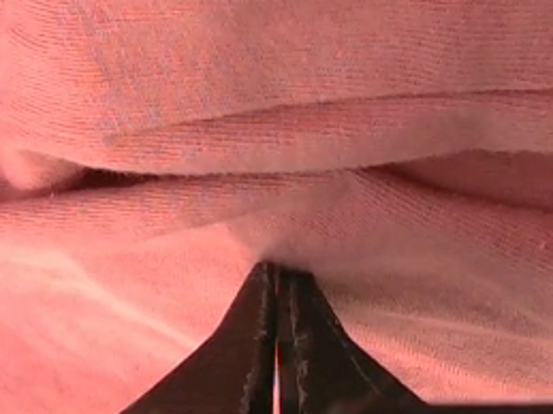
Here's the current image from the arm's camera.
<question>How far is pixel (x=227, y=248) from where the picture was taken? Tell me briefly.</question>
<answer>Somewhere near 14.4 cm.</answer>
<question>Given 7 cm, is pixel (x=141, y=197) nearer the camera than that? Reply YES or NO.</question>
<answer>NO</answer>
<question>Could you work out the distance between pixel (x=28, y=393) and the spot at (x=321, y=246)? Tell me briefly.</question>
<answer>Estimated: 11.9 cm.</answer>
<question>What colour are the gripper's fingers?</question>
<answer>Dark brown or black</answer>
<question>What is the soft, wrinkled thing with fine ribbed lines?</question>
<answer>It is a piece of knit fabric, possibly a garment.</answer>
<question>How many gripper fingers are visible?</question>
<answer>There are two gripper fingers.</answer>
